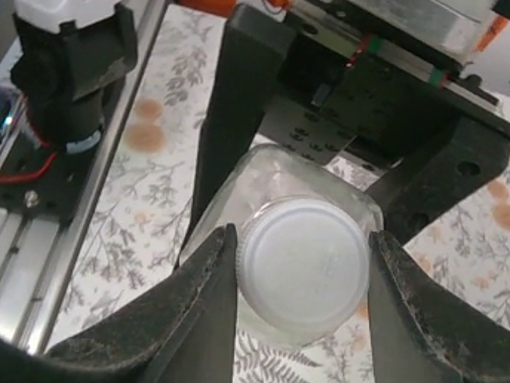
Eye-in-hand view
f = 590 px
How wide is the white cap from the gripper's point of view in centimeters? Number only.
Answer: 3.2
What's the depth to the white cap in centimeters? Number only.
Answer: 13.9
